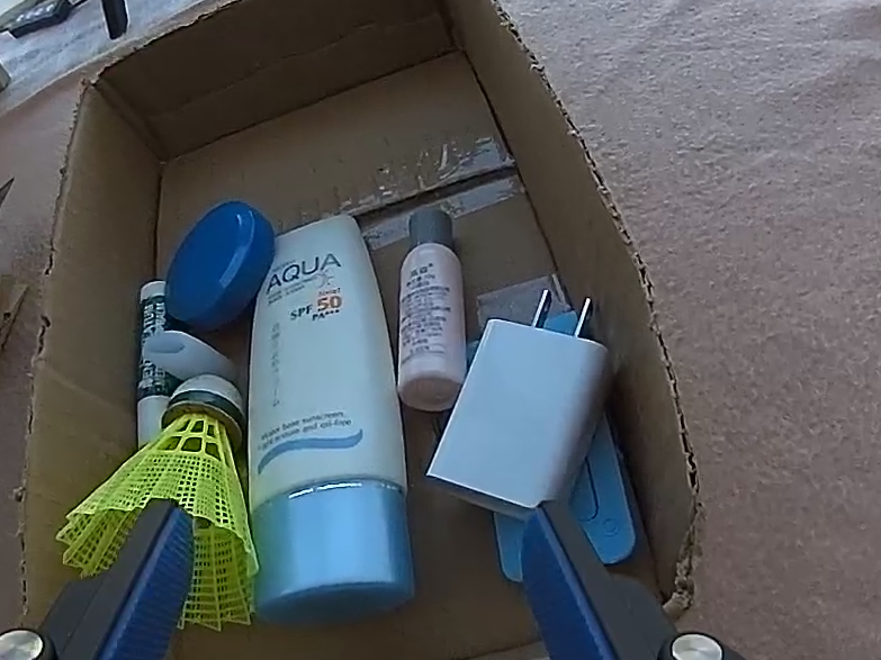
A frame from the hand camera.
Vertical direction in the photo, the white charger to the cardboard box at pixel (366, 83): up.
Horizontal move in the image needed to bring the small pink bottle to the yellow shuttlecock: left.
the cardboard box at pixel (366, 83) is the destination; in depth from the camera, the yellow shuttlecock goes farther
The move from the yellow shuttlecock at pixel (191, 464) to the white charger at pixel (510, 454) in camera left/right, up/down and forward/back is 8.3 cm to the right, 0.7 cm up and 2.0 cm back.
The horizontal direction the cardboard box at pixel (366, 83) must move in the image to reach the blue lid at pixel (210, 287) is left.
